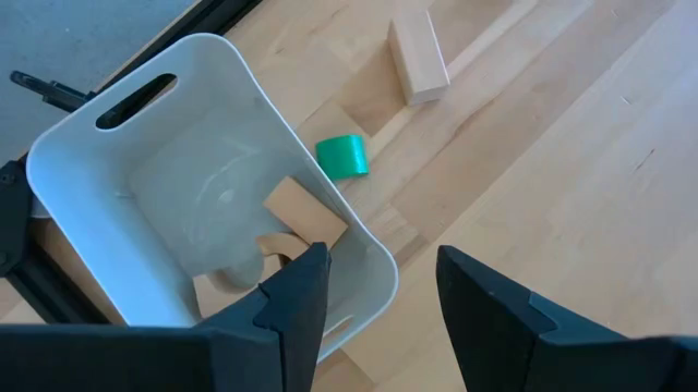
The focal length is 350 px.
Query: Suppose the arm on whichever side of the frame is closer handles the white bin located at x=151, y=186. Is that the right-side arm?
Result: no
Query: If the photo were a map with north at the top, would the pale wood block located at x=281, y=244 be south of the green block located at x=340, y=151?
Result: yes
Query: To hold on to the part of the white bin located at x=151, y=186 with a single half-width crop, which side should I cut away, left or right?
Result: right
